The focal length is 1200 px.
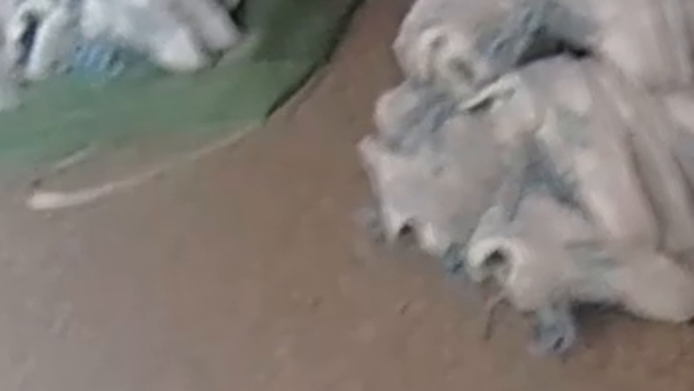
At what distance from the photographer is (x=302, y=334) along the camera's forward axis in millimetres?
1259

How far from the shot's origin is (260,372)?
1.222 meters

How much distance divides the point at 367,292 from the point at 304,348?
0.335 ft

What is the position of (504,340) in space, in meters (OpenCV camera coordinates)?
(0.163, 0.149, 1.244)

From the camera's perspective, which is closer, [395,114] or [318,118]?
[395,114]

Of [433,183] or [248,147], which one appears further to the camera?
[248,147]

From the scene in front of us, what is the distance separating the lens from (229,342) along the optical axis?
1256mm

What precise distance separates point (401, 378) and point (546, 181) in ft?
0.812

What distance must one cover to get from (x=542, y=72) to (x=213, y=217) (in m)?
0.428

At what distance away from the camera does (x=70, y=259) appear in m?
1.376

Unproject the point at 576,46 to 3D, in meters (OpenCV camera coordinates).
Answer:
(0.232, -0.151, 1.213)

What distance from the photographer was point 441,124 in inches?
52.76

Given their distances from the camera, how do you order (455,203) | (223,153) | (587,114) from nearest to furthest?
1. (587,114)
2. (455,203)
3. (223,153)

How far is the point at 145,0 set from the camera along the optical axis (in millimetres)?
1590

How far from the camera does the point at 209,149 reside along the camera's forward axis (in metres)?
1.514

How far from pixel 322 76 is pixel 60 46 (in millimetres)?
355

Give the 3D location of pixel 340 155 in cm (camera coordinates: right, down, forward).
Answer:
(-0.9, -4.9, 148.2)

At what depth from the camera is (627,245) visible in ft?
3.877

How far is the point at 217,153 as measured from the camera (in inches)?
59.47

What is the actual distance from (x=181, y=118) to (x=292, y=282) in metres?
0.354

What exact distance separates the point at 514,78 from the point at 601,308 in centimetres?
25.4

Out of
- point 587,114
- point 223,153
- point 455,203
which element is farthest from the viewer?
point 223,153
